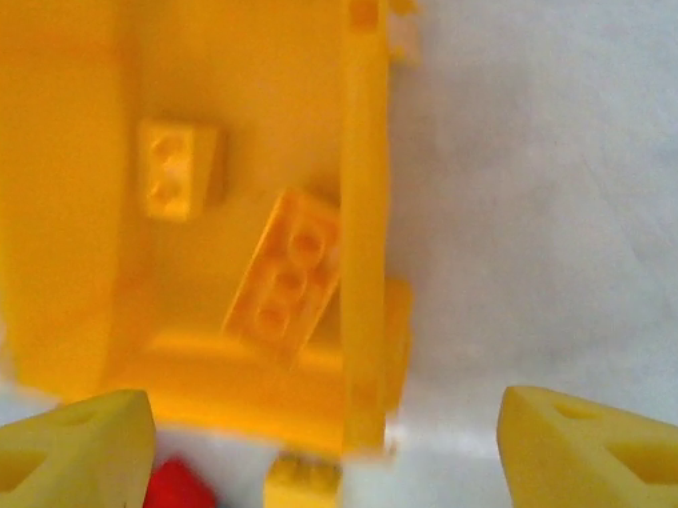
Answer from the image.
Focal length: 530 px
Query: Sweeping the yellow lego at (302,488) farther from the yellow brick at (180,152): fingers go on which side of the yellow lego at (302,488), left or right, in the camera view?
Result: left
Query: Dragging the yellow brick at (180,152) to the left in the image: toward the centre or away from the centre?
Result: away from the centre
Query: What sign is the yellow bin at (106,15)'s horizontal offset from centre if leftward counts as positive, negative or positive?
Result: positive
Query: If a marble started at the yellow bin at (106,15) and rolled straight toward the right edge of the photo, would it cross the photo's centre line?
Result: yes
